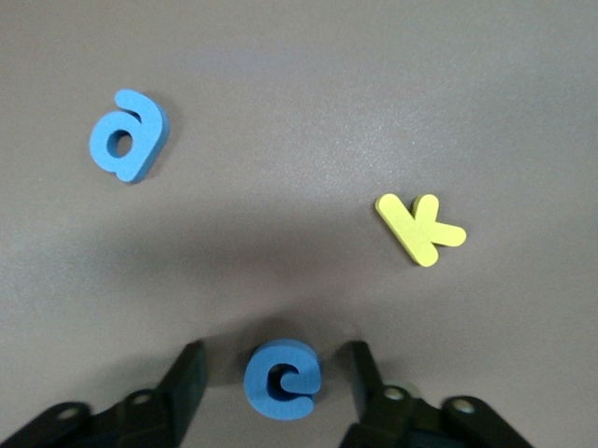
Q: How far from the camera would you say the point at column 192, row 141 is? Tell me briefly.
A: Looks like 14.6 centimetres.
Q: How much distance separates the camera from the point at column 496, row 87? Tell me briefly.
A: Around 14.5 centimetres.
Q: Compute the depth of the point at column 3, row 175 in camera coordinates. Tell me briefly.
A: The point at column 3, row 175 sits about 14.7 centimetres away.
